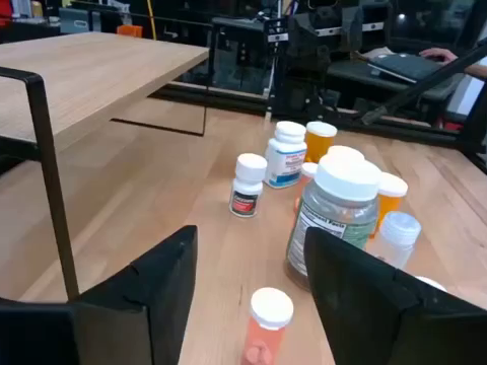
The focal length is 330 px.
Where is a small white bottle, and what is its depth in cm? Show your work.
Pixel: (286, 146)
Edges: (278, 187), (293, 122)
Span in the image = √((293 - 278)² + (187 - 122)²) = 67 px
Actual span ≈ 8.9 cm
Distance = focal length · actual span / span in the image = 330 · 8.9 / 67 = 43.8 cm
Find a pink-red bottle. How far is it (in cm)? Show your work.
Pixel: (271, 303)
Edges: (249, 325), (283, 330)
Span in the image = √((283 - 249)² + (330 - 325)²) = 34 px
Actual span ≈ 2.1 cm
Distance = focal length · actual span / span in the image = 330 · 2.1 / 34 = 20.4 cm
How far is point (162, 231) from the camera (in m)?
0.342
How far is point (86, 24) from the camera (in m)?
1.856
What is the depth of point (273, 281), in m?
0.301
